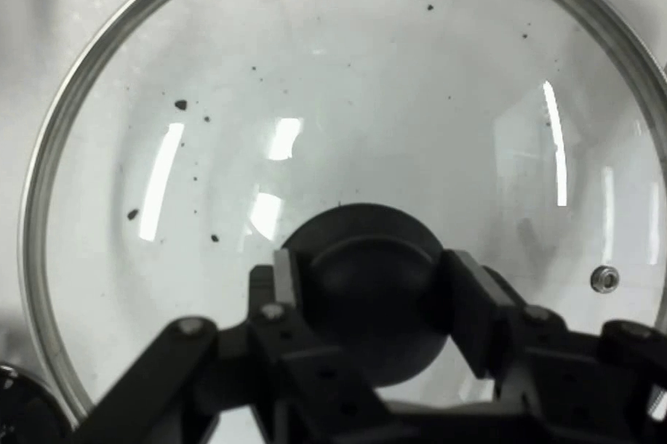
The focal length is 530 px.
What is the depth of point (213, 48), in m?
0.258
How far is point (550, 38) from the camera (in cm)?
26.3
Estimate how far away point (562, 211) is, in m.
0.284
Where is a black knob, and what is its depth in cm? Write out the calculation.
Pixel: (370, 303)
Endpoints: (351, 204), (400, 381)
Apparent span = √((400 − 351)² + (381 − 204)²) = 184 px
Real span ≈ 5.6 cm
Depth = focal length × real span ÷ apparent span = 530 × 5.6 ÷ 184 = 16.1 cm
